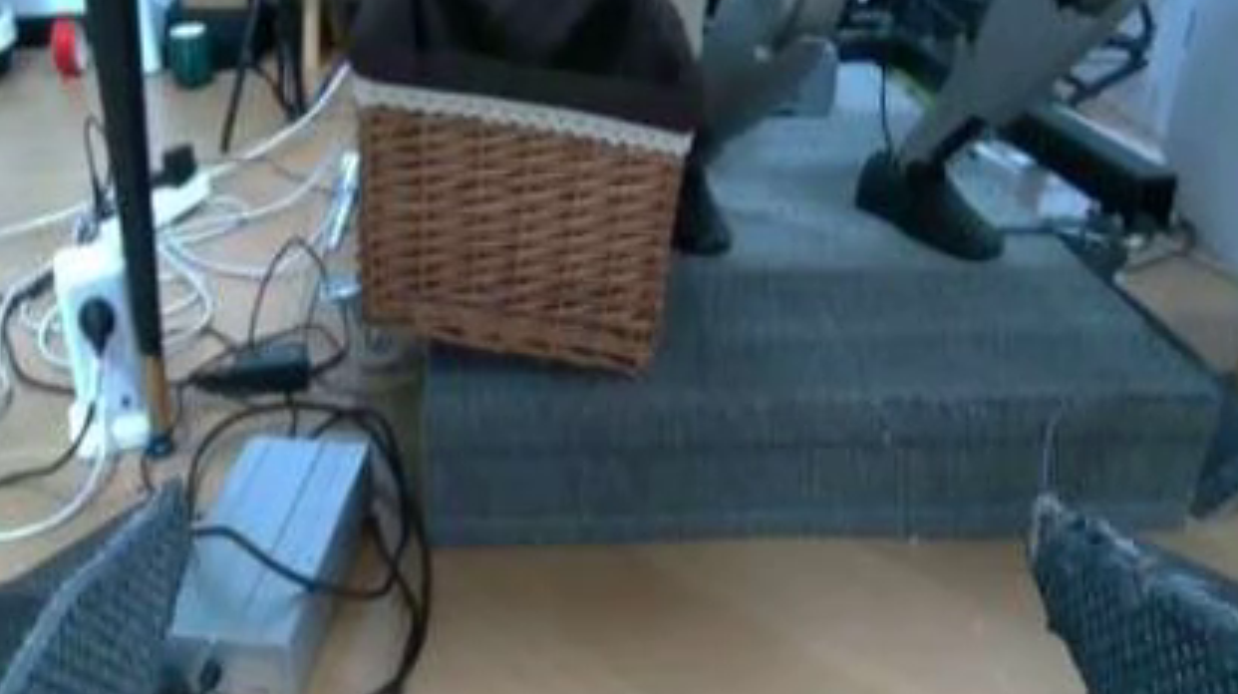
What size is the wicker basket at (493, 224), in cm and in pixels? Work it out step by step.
Real size ≈ 28.4 cm
Endpoints: (362, 203), (669, 252)
Size in the image = sqrt((669 - 362)^2 + (252 - 203)^2) = 311 px
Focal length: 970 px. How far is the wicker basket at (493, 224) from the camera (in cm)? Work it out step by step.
Distance = focal length * real size / size in the image = 970 * 28.4 / 311 = 88.6 cm
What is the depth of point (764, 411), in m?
0.908
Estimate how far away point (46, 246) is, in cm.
152.0
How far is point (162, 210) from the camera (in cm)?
155.4
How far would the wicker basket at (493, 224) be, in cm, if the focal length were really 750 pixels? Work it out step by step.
Distance = focal length * real size / size in the image = 750 * 28.4 / 311 = 68.5 cm
